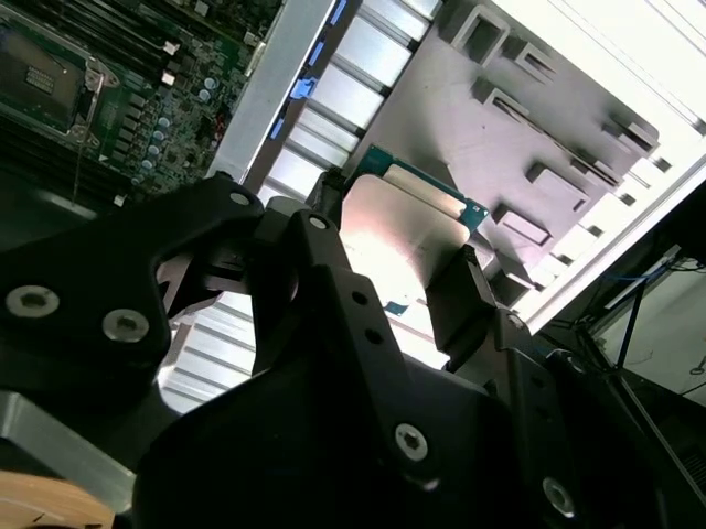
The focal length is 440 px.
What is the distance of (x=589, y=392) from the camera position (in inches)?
4.05

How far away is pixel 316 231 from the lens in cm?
10.8

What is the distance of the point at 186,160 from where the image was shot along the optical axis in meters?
0.36

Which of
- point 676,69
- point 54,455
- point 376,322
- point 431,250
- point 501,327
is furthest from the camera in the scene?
point 676,69

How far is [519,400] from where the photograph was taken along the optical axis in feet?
0.28

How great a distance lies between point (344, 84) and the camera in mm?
349

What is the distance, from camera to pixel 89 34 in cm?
30.7

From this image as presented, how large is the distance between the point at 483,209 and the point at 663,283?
1.47 m

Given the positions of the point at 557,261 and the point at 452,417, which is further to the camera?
the point at 557,261

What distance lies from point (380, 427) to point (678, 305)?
1651 millimetres

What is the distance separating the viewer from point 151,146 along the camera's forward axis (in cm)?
34.5

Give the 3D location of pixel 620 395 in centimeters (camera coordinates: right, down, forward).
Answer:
(74.9, 37.2, 120.6)

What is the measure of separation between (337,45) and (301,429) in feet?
1.04

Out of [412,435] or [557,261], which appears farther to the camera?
[557,261]

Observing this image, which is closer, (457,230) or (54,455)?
(54,455)

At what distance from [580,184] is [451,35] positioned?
0.18m

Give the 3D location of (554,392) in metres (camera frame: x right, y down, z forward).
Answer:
(0.043, 0.028, 0.093)

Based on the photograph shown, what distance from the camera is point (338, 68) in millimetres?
343

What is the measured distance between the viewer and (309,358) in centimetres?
8.1

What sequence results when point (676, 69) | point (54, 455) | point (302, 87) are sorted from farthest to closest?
point (676, 69) → point (302, 87) → point (54, 455)

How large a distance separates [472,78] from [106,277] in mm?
335

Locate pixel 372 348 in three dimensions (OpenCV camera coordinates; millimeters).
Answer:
(4, 15, 77)

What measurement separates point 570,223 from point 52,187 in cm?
46.9
